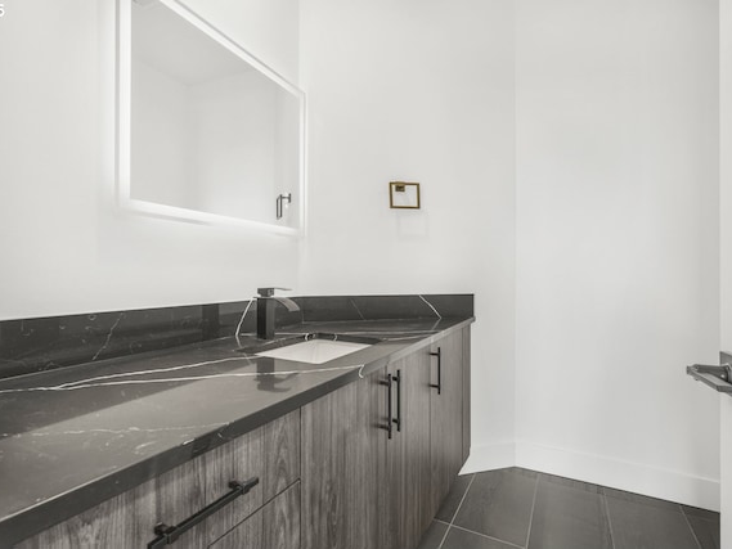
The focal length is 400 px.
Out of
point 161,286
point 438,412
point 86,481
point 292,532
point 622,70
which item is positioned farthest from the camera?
point 622,70

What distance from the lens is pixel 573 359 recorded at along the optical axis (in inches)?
86.4

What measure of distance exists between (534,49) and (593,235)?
111 centimetres

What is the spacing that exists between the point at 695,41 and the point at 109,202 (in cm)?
260

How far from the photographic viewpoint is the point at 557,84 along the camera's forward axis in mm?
2240

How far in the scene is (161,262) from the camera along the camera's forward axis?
1.29m

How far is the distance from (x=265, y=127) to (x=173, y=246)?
727 mm

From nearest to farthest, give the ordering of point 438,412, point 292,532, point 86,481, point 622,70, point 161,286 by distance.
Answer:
point 86,481 < point 292,532 < point 161,286 < point 438,412 < point 622,70

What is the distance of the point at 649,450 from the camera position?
2.04 metres

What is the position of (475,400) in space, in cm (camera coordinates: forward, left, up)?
(226, -61, -70)

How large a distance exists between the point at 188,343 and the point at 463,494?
5.09 feet

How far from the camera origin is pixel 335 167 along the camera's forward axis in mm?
2100

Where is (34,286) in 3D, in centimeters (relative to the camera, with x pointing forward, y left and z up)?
(96, 81, -3)

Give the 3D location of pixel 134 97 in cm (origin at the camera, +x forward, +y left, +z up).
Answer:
(119, 69, 53)

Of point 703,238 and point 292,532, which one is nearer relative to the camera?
point 292,532

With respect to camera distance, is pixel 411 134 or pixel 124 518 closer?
pixel 124 518

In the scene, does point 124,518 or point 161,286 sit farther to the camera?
point 161,286

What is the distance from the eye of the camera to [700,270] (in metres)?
1.93

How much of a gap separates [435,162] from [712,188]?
129 centimetres

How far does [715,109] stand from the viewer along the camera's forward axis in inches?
74.6

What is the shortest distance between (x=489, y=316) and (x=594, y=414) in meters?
0.73

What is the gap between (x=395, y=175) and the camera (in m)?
2.17

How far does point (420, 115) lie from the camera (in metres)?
2.20
